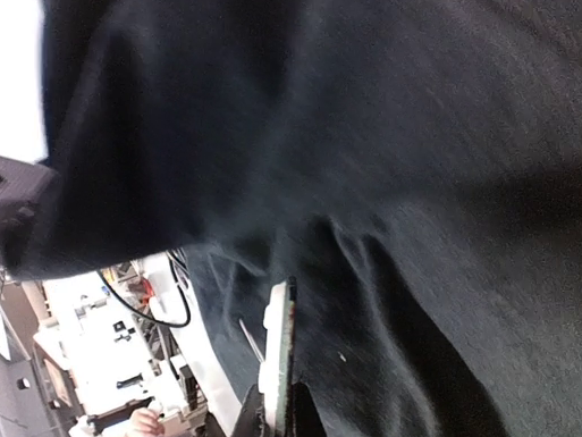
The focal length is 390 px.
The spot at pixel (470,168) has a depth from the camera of 3.9 in.
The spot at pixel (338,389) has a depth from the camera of 6.1 in.
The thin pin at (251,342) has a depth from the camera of 7.7 in.
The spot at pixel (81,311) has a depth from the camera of 123.4 in.
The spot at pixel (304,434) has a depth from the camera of 2.8 in.
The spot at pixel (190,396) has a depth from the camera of 36.0 in.
